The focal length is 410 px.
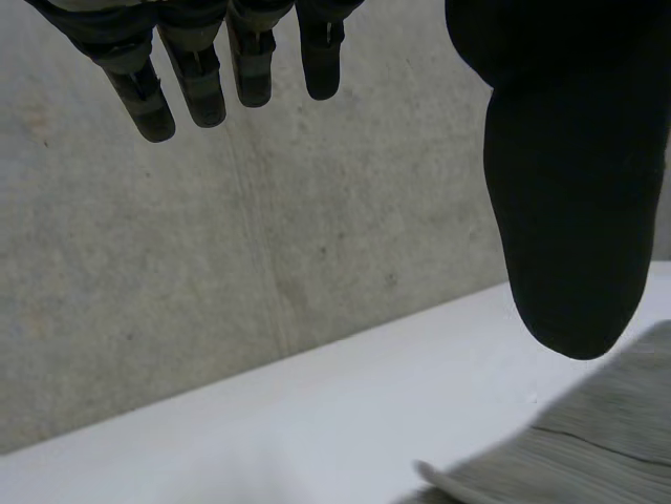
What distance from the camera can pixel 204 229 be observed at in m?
0.60

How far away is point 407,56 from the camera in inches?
29.17

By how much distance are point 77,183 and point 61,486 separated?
360 mm

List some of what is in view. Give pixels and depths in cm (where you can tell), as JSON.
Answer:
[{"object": "towel", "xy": [598, 452]}, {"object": "grey wall", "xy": [262, 210], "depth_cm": 63.9}]

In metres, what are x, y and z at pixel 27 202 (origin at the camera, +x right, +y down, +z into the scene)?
(-0.394, -0.068, 0.520)

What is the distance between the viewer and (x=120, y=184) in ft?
1.84

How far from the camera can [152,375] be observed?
0.58 meters

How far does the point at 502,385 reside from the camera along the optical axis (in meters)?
0.41

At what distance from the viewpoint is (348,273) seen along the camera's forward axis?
27.37 inches

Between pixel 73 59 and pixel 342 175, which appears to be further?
pixel 342 175

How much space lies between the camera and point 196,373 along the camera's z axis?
0.60 meters

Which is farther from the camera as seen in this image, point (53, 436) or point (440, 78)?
point (440, 78)

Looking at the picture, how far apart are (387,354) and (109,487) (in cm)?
35.1

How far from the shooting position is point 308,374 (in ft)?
1.83

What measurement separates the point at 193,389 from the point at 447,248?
49.9 centimetres

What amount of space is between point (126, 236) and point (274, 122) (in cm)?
27.7

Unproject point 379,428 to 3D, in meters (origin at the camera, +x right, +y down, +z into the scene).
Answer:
(0.040, 0.162, 0.383)

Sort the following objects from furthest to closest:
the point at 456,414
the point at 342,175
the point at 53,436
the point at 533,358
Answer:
the point at 342,175 > the point at 53,436 > the point at 533,358 > the point at 456,414
